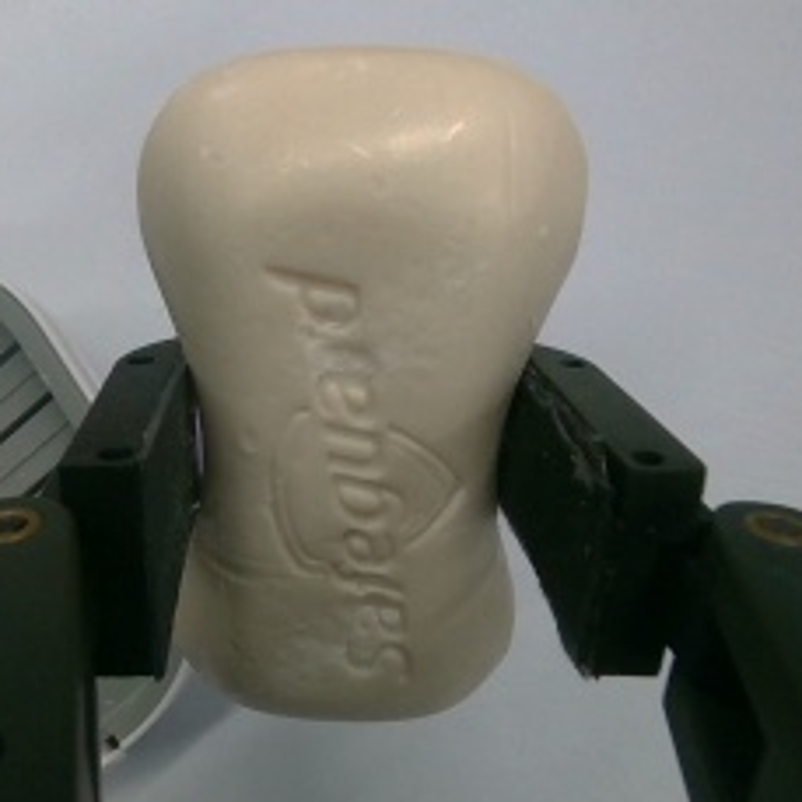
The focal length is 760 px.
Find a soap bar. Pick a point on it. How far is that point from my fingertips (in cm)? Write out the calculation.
Where the fingertips would meet: at (335, 387), depth ≈ 10.8 cm
Soap bar: at (358, 183), depth ≈ 8.4 cm
Forward = object depth - fingertip depth = 8.4 - 10.8 = -2.4 cm
Right of the fingertips ≈ 0.2 cm
Down from the fingertips ≈ -2.2 cm
Total distance = √(forward² + right² + down²) = √((-2.4)² + 0.2² + (-2.2)²) = 3.3 cm
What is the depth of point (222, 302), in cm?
9.0
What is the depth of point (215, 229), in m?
0.087
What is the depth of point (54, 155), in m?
0.250
